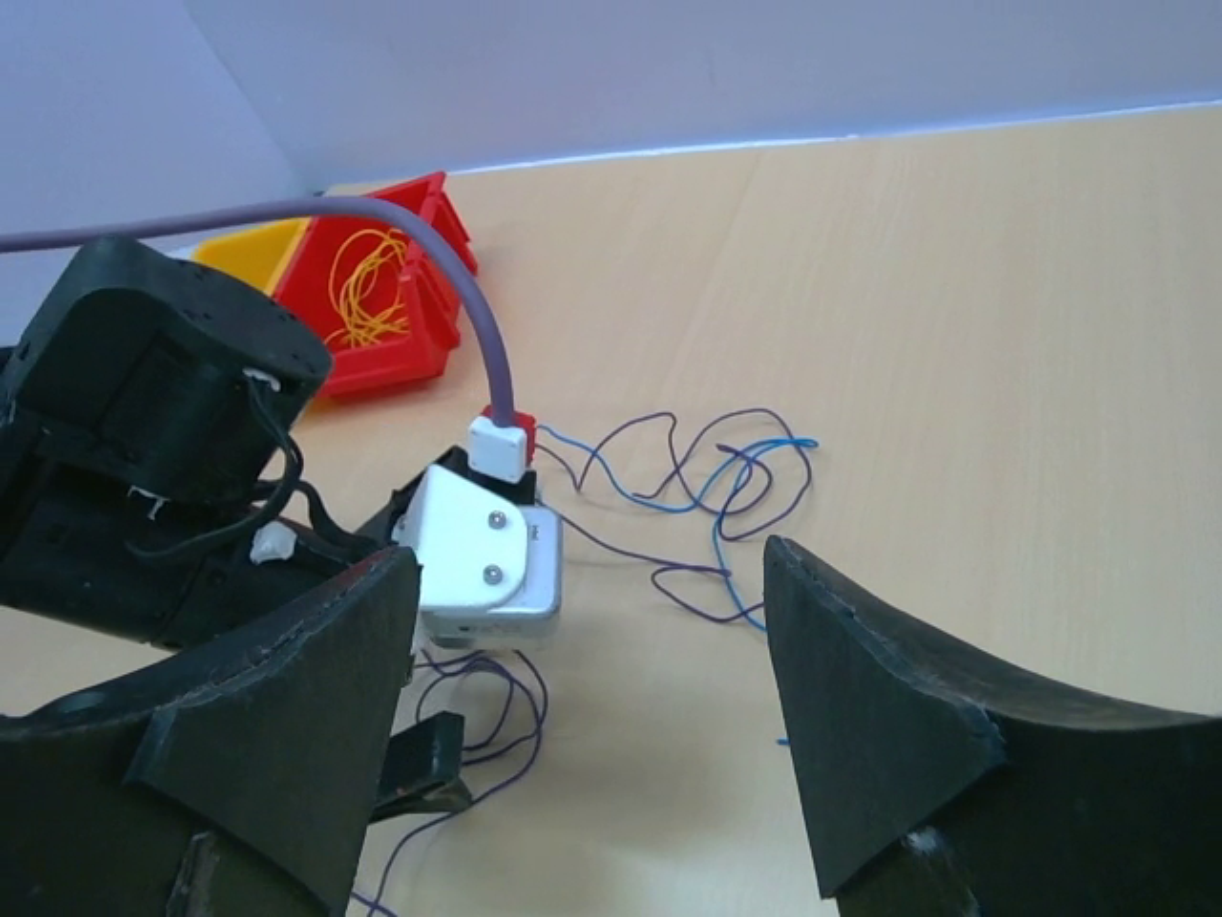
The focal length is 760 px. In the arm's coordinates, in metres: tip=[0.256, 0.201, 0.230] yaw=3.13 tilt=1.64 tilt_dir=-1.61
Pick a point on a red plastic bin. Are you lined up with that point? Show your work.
Red plastic bin: at (413, 354)
Going straight down, the gripper lands at: (781, 866)
Offset right in the image ≈ -0.192 m
Offset up in the image ≈ 0.332 m
Image right, in the arm's axes = (cos(yaw), sin(yaw)) = (cos(3.13), sin(3.13)) = (-1.000, 0.012)
Image up, in the arm's axes = (-sin(yaw), cos(yaw)) = (-0.012, -1.000)
Move = offset right × image right + offset up × image up = -0.192 × (-1.000, 0.012) + 0.332 × (-0.012, -1.000) = (0.188, -0.334) m
Goal = tip + move = (0.256, 0.201) + (0.188, -0.334) = (0.444, -0.133) m
Length of the move = √(0.188² + (-0.334)²) = 0.383 m
Lined up (within 0.02 m)? 0.383 ≥ 0.02, so no
